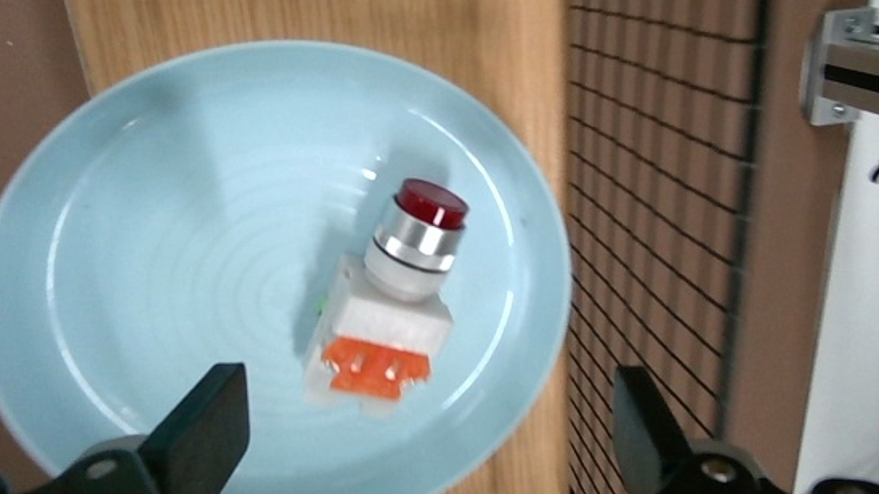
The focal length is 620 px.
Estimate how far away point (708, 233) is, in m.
0.154
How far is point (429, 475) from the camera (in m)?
0.238
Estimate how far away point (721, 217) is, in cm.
14.8
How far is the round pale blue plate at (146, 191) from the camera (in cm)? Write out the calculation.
Real size ≈ 18.5 cm
Edges: (14, 175), (534, 399)
Size in the image = √((534 - 14)² + (399 - 175)²) = 566 px
Distance from the camera = focal length × real size / size in the image = 620 × 18.5 / 566 = 20.3 cm
